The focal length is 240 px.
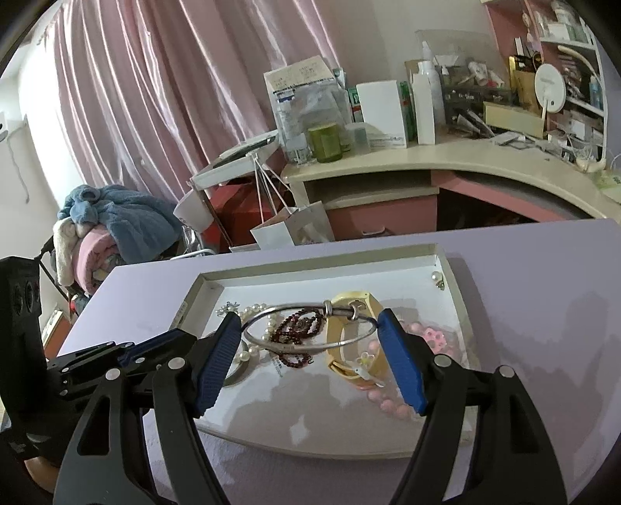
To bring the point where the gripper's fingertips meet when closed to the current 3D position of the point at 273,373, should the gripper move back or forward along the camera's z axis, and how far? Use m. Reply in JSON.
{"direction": "forward", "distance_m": 0.066}

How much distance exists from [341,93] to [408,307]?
578 millimetres

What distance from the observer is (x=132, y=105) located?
2.376 feet

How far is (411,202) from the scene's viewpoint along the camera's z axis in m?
0.593

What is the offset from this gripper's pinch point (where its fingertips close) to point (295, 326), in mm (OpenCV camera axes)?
(-15, 34, 95)

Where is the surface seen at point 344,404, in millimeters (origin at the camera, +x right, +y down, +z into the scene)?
(27, 117, 156)

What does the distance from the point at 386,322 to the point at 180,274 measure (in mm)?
372

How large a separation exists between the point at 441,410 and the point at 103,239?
3.602 feet

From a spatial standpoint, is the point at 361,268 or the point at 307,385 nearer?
the point at 307,385

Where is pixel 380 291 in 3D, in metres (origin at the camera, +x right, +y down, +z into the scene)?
(0.071, 0.038, 0.231)

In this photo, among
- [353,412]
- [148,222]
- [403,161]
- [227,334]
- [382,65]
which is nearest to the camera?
[227,334]

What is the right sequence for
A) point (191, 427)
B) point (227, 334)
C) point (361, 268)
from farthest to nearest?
point (361, 268) > point (227, 334) > point (191, 427)

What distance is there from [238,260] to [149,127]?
0.970 metres

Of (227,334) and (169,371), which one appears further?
(227,334)

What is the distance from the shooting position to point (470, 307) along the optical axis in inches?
7.23

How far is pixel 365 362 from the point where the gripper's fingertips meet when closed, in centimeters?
5.7

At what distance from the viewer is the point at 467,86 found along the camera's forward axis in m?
0.529

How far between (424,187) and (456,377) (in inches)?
23.63

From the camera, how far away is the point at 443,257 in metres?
0.210

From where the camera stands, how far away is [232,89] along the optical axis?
708 mm

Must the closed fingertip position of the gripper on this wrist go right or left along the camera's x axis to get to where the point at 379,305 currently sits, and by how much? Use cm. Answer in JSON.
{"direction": "right", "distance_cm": 5.4}

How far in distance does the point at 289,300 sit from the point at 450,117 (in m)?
0.777

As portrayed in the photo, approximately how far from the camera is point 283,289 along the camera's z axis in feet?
0.893

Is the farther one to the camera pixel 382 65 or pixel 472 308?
pixel 382 65

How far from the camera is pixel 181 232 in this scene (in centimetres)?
109.5

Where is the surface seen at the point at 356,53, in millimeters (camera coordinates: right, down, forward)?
(172, -728, 640)

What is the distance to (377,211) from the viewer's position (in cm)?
62.5
